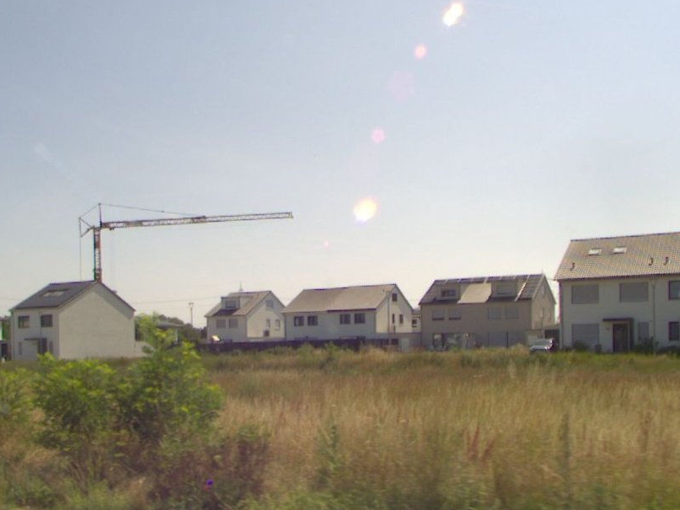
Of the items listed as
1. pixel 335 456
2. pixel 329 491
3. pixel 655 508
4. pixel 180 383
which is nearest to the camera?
pixel 655 508

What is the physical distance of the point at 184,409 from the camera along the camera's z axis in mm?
8120

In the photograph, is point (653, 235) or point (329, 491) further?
point (653, 235)

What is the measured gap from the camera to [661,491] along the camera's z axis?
5485mm

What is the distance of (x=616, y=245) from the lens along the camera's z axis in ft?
227

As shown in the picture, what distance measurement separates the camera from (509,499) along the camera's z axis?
620cm

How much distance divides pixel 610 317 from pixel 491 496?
201ft

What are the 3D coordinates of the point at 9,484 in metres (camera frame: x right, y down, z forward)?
(-3.04, 2.02, 7.20)

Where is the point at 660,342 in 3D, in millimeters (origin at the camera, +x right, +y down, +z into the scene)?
(22957, 6279, 62150)

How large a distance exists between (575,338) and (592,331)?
137 cm

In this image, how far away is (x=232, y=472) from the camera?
6559 mm

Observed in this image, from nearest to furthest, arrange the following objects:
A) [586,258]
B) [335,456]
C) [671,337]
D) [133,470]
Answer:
[335,456] → [133,470] → [671,337] → [586,258]

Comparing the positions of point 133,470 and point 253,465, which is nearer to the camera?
point 253,465

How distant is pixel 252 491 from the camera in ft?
21.4

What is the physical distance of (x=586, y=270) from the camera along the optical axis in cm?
6607

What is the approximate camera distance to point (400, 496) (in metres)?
6.10

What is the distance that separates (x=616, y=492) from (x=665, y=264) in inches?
2481

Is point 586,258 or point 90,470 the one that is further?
point 586,258

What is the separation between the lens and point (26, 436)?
1002cm

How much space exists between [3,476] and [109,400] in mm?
1702

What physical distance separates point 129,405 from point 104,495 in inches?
62.0

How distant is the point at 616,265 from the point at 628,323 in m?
4.36

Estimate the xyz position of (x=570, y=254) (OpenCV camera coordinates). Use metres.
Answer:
(18.39, 0.09, 69.65)
